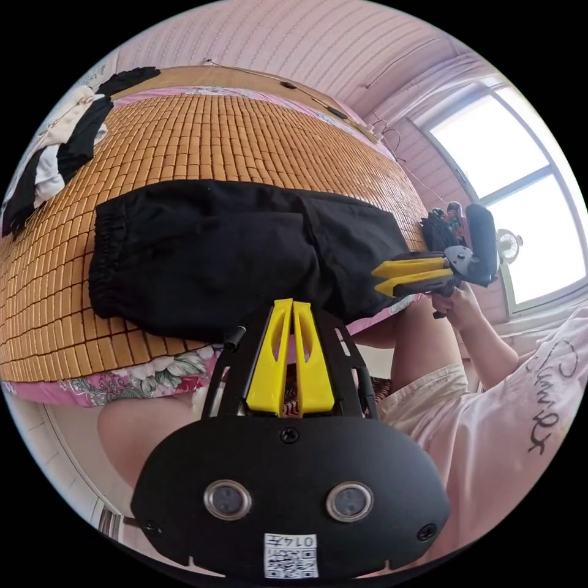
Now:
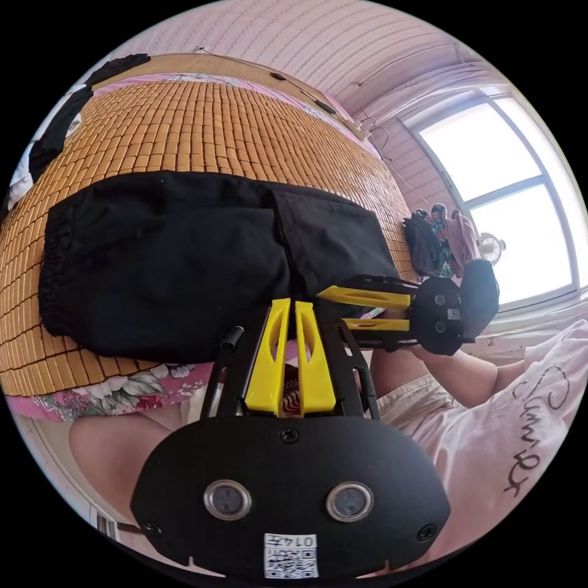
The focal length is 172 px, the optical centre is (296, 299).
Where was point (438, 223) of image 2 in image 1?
[454, 221]
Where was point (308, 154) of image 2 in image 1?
[327, 161]
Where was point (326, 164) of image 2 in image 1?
[343, 170]
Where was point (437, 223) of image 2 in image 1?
[453, 222]
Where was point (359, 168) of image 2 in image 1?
[375, 172]
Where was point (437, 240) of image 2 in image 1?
[454, 238]
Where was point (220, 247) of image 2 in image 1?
[263, 244]
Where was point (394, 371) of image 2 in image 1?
[415, 363]
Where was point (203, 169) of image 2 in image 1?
[237, 178]
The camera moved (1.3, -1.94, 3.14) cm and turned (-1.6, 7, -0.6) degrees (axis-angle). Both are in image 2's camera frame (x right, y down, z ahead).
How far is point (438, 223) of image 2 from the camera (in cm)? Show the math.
Match in image 1: (454, 221)
Lens distortion: too large to triangulate
Estimated depth ≈ 54.2 cm
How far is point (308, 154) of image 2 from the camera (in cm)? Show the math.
Match in image 1: (327, 161)
Lens distortion: too large to triangulate
Estimated depth ≈ 36.1 cm
